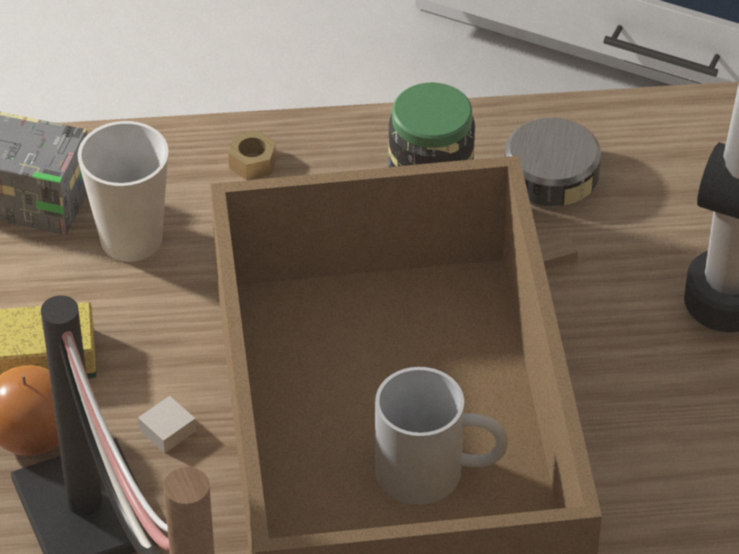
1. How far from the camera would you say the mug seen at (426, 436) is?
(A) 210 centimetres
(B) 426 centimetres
A
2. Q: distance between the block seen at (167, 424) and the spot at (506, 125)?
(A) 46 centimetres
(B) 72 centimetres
A
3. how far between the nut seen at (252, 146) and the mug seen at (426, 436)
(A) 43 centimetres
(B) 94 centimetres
A
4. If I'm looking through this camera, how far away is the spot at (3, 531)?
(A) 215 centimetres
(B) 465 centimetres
A
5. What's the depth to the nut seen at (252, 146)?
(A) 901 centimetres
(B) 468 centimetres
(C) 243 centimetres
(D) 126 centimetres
C
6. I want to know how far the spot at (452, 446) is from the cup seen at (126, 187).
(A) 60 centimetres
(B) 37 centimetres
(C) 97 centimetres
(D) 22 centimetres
B
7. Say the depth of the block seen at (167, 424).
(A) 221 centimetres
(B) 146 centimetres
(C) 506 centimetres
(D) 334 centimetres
A
